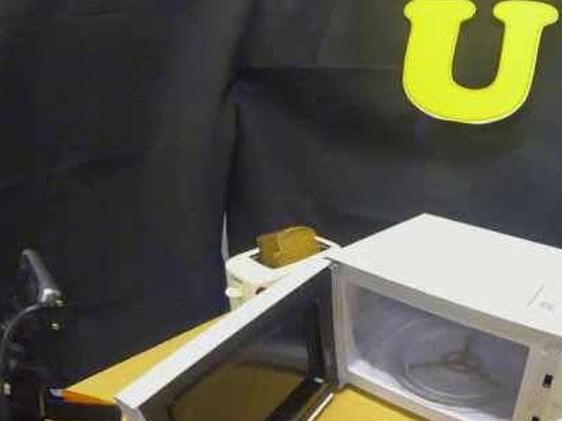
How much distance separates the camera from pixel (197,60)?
115.7 centimetres

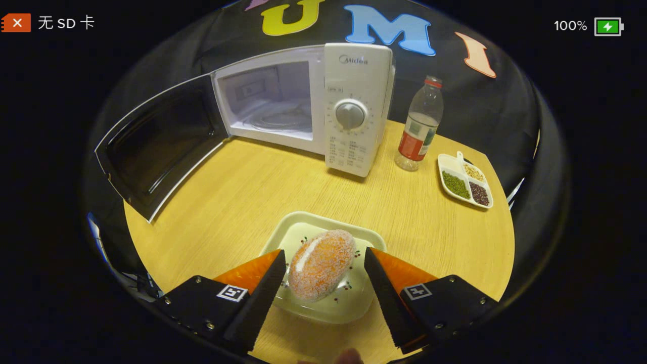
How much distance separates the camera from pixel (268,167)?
31.9 centimetres

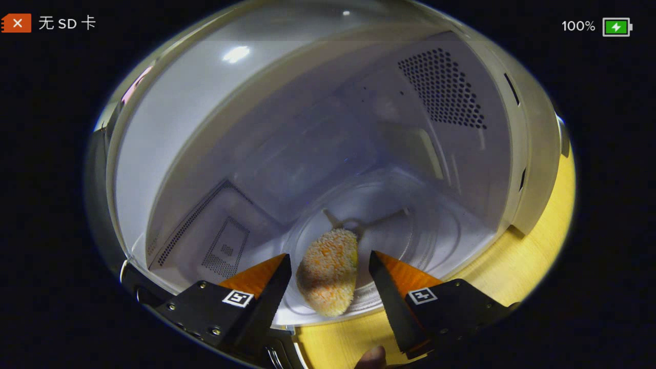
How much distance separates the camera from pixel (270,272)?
10.4 centimetres

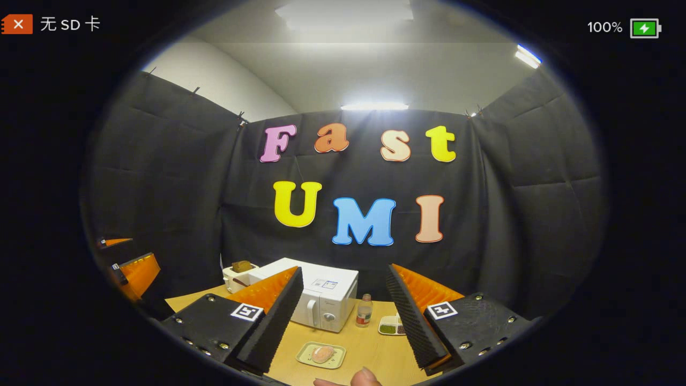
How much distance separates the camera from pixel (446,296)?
7.9 centimetres

